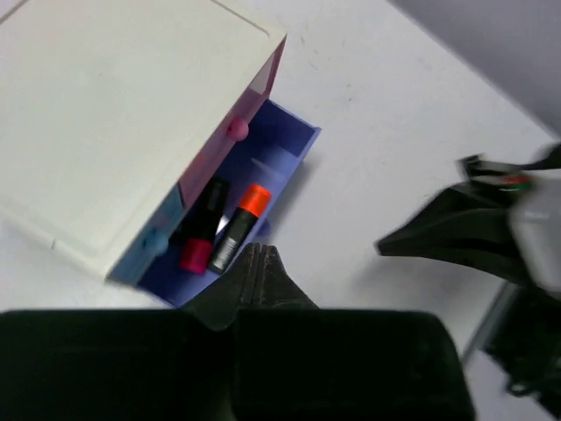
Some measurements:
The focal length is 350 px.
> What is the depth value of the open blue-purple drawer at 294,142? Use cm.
Maybe 40.2 cm.
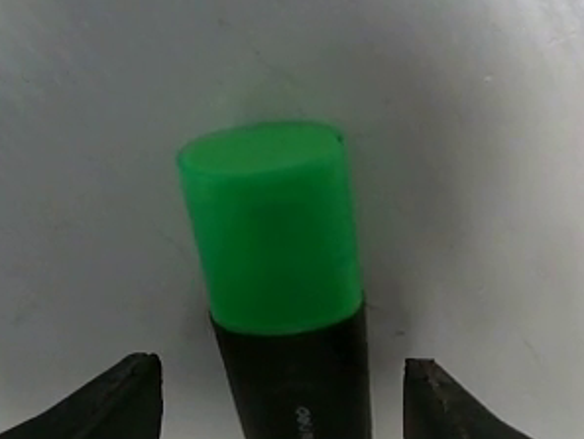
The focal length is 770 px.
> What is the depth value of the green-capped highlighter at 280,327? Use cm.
Maybe 13.2 cm.
